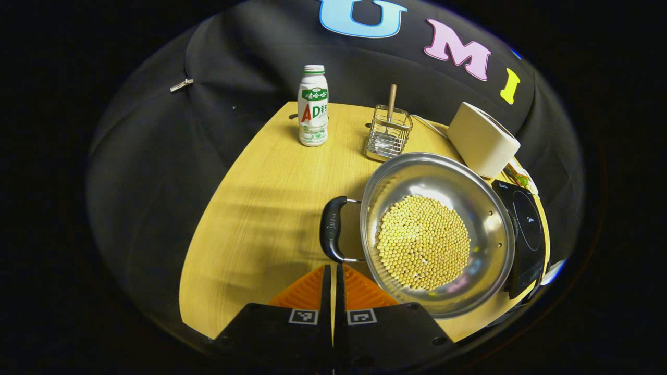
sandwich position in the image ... can't see any sandwich
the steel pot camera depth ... 9 in
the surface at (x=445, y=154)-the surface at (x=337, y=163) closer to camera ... the surface at (x=337, y=163)
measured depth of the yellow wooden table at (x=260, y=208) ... 9 in
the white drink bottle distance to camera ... 10 in
